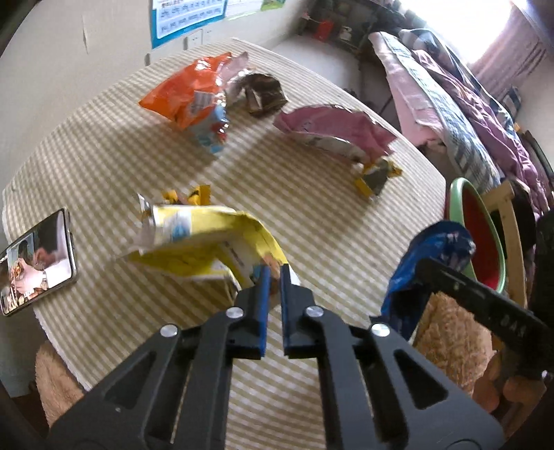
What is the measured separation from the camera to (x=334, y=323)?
0.234ft

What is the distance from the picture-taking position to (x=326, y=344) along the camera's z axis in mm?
61

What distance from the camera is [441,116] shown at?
37.1cm

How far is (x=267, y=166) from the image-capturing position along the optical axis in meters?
0.212

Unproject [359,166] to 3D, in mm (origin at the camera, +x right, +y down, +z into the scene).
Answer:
(105, -64, 249)

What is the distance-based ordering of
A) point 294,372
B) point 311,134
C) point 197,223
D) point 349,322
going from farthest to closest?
point 311,134 → point 349,322 → point 294,372 → point 197,223

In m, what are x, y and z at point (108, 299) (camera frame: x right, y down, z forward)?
(-0.137, 0.068, 0.125)

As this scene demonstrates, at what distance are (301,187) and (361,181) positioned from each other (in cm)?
6.7

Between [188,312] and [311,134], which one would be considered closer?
[188,312]

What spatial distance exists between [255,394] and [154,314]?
0.334 ft

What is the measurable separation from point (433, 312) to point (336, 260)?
0.141 m

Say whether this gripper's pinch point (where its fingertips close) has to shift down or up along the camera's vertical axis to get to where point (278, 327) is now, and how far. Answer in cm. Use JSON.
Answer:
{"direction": "down", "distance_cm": 5.3}

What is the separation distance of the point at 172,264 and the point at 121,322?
0.077 meters

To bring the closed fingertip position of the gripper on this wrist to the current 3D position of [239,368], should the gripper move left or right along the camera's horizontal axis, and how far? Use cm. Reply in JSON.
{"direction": "left", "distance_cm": 2.8}

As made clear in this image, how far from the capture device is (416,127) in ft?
1.386

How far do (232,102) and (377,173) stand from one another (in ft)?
0.622

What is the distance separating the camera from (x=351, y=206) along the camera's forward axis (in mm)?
218

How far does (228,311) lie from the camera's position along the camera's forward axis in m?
0.079

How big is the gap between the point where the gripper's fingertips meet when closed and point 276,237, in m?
0.057

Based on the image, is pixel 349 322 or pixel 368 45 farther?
pixel 368 45

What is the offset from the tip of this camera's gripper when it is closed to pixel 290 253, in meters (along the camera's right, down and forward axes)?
(0.013, -0.003, 0.051)

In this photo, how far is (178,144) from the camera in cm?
19.8

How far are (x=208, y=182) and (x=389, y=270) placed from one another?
20.5 centimetres

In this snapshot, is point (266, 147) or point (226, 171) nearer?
point (226, 171)

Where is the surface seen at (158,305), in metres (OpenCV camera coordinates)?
(-0.091, 0.068, 0.137)

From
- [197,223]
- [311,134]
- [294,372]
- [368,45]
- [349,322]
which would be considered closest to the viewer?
[197,223]

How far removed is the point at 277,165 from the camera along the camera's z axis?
0.708ft
